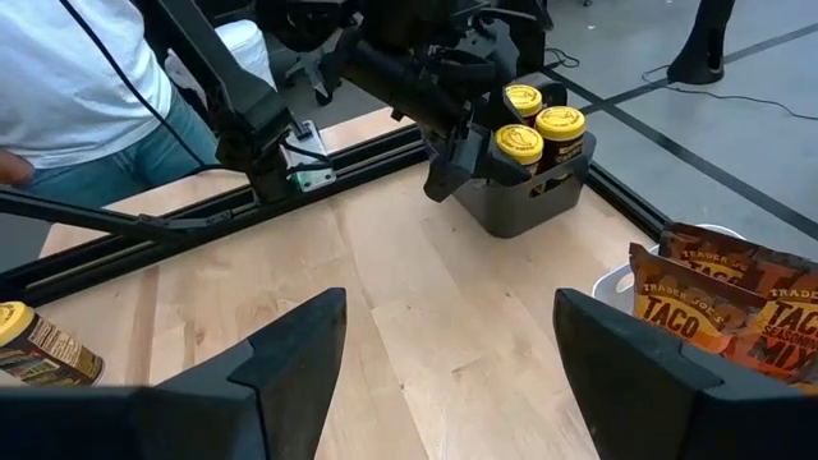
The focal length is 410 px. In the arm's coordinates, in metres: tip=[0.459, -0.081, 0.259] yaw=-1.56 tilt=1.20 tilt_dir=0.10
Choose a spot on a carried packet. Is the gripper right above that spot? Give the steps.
Carried packet: pixel (703, 308)
Going straight down, the gripper lands: below the image
Offset right in the image ≈ 0.145 m
Offset up in the image ≈ 0.092 m
Image right, in the arm's axes = (cos(yaw), sin(yaw)) = (cos(-1.56), sin(-1.56)) = (0.011, -1.000)
Image up, in the arm's axes = (-sin(yaw), cos(yaw)) = (1.000, 0.011)
Move = offset right × image right + offset up × image up = 0.145 × (0.011, -1.000) + 0.092 × (1.000, 0.011) = (0.094, -0.144) m
Target = tip + move = (0.459, -0.081) + (0.094, -0.144) = (0.553, -0.225) m
Distance to move = √(0.094² + (-0.144)²) = 0.172 m
Lined up (within 0.02 m)? 0.172 ≥ 0.02, so no
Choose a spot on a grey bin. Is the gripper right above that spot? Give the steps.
Grey bin: pixel (509, 210)
Going straight down, the gripper lands: below the image
Offset right in the image ≈ 0.049 m
Offset up in the image ≈ 0.266 m
Image right, in the arm's axes = (cos(yaw), sin(yaw)) = (cos(-1.56), sin(-1.56)) = (0.011, -1.000)
Image up, in the arm's axes = (-sin(yaw), cos(yaw)) = (1.000, 0.011)
Move = offset right × image right + offset up × image up = 0.049 × (0.011, -1.000) + 0.266 × (1.000, 0.011) = (0.267, -0.046) m
Target = tip + move = (0.459, -0.081) + (0.267, -0.046) = (0.726, -0.127) m
Distance to move = √(0.267² + (-0.046)²) = 0.271 m
Lined up (within 0.02 m)? 0.271 ≥ 0.02, so no
